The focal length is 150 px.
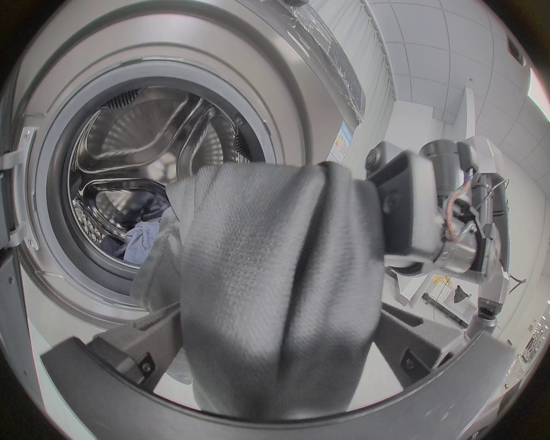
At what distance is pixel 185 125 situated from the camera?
0.314 metres

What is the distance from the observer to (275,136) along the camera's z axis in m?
0.193

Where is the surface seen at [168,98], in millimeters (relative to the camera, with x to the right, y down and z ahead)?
(-276, -312, 266)

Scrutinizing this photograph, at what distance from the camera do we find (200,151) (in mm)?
383

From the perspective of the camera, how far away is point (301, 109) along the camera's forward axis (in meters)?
0.187

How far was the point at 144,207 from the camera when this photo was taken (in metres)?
0.376

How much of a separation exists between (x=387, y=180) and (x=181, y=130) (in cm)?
44.3

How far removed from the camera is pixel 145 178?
308 millimetres

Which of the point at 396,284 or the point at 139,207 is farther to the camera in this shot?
the point at 396,284

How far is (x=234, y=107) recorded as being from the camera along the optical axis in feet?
0.446

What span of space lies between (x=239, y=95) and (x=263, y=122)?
1.75 inches

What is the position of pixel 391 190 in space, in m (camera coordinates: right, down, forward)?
(0.057, -0.014, 0.060)

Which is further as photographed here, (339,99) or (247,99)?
(339,99)

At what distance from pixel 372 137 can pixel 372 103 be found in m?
0.406

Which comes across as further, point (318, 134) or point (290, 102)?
point (318, 134)

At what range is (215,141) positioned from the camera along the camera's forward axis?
402mm

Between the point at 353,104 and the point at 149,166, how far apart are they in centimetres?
50.1
